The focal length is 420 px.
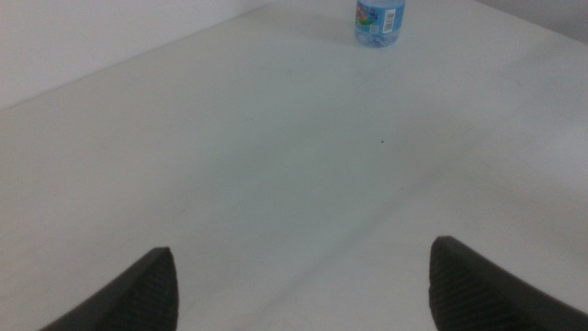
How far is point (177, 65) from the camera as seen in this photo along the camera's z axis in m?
0.611

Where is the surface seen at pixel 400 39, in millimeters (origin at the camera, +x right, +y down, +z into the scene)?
(156, -186, 621)

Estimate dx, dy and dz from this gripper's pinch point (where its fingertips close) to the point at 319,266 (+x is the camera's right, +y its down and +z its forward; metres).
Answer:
(0.017, 0.058, 0.248)

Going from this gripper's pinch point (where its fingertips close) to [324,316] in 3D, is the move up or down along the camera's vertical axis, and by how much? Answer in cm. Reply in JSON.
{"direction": "down", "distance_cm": 9.1}

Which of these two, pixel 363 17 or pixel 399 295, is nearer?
pixel 399 295

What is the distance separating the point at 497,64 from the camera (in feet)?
1.861

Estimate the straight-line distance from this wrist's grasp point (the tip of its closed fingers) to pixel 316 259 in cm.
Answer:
25.9

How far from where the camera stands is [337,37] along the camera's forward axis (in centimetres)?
64.0

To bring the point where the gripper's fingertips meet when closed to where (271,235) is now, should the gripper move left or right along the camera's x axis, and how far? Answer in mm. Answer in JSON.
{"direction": "left", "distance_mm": 26}

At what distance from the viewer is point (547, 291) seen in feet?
1.134

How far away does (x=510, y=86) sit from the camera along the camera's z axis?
1.757ft

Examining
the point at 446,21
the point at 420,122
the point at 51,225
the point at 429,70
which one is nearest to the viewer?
the point at 51,225

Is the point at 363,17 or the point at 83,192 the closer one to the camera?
the point at 83,192

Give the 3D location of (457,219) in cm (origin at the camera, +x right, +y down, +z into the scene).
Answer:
(15.4, 5.2, 39.8)

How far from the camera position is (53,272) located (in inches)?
14.64

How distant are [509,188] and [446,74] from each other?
0.640 ft

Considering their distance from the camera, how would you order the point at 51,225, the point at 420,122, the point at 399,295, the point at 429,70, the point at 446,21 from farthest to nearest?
the point at 446,21, the point at 429,70, the point at 420,122, the point at 51,225, the point at 399,295

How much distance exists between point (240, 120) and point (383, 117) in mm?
175

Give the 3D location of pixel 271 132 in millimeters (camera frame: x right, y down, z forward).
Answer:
(-28, -38, 494)

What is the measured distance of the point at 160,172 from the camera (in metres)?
0.457

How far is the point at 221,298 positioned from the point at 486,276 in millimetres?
290

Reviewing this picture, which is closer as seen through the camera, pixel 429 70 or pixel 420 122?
pixel 420 122

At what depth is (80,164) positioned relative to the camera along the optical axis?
47.2 centimetres

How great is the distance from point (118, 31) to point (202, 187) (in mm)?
280

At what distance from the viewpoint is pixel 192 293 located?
0.353 meters

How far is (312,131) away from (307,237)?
5.84 inches

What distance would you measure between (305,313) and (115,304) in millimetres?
273
